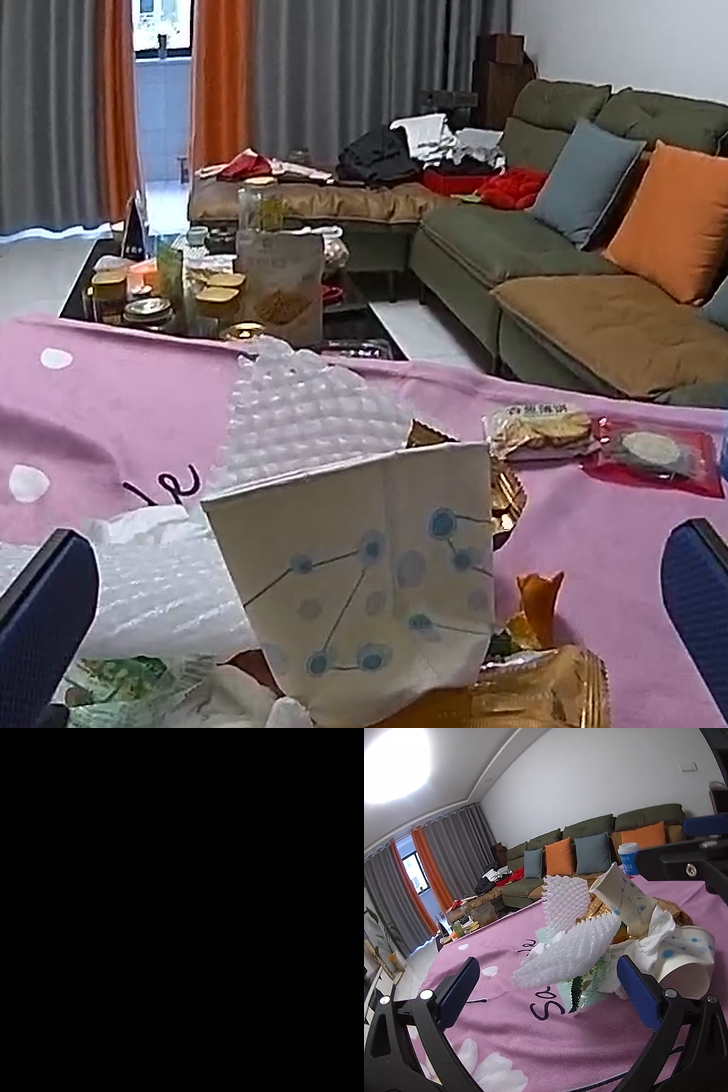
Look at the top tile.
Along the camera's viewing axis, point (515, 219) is 2.38 m out.
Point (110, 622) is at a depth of 0.18 m.
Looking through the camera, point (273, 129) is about 3.76 m away.
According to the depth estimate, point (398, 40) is 3.69 m from the camera.
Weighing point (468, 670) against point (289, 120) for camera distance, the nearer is point (468, 670).
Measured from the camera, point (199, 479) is 0.36 m away.
